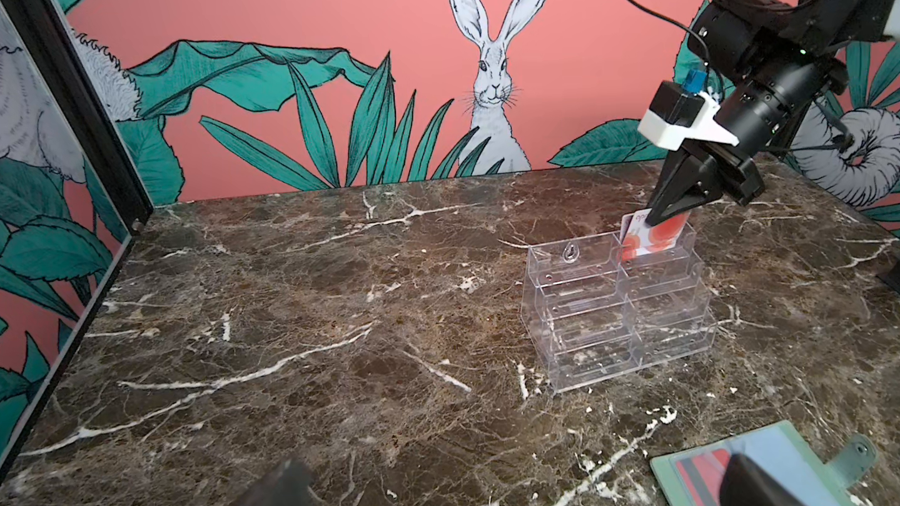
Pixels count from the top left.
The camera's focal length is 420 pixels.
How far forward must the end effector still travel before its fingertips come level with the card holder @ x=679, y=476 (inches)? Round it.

I'd say 7 in.

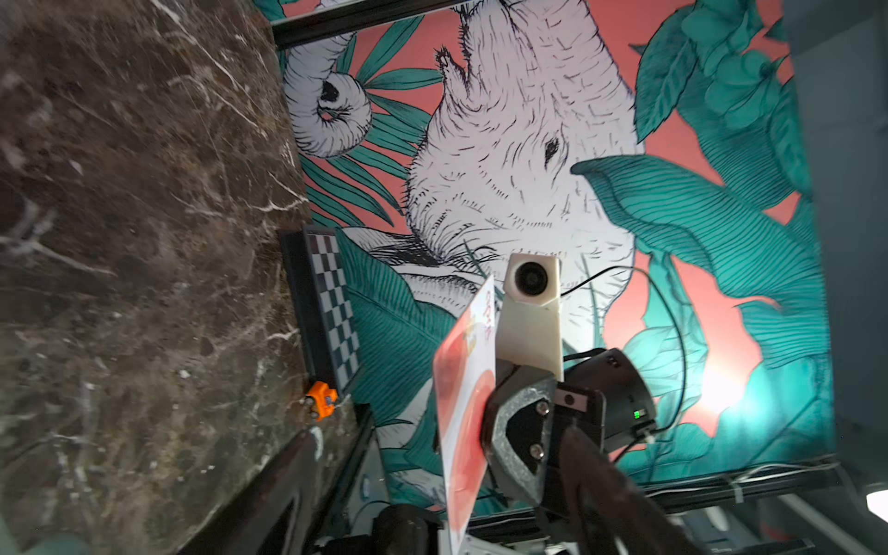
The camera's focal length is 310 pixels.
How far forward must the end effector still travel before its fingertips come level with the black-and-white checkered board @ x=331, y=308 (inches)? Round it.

I'd say 14 in.

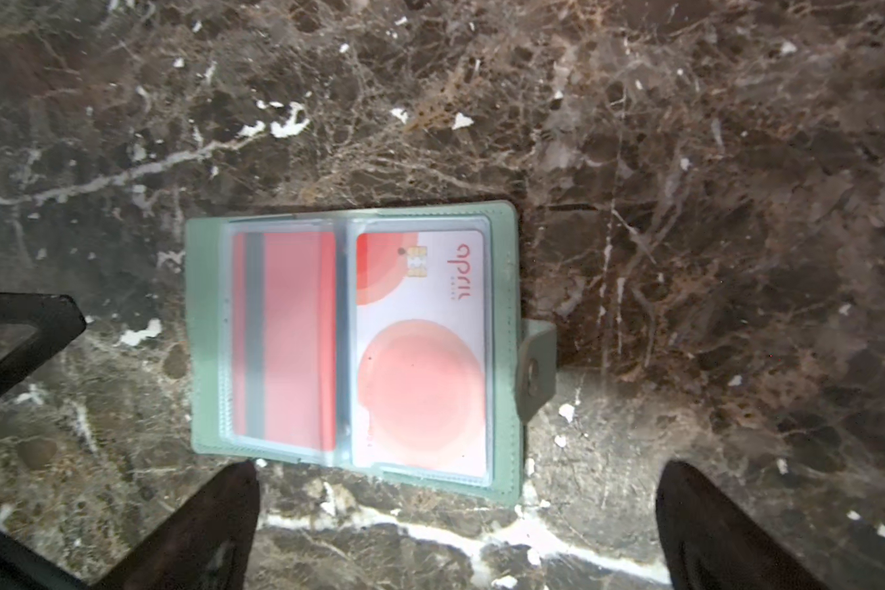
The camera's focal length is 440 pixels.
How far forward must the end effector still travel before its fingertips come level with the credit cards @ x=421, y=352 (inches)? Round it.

I'd say 3 in.

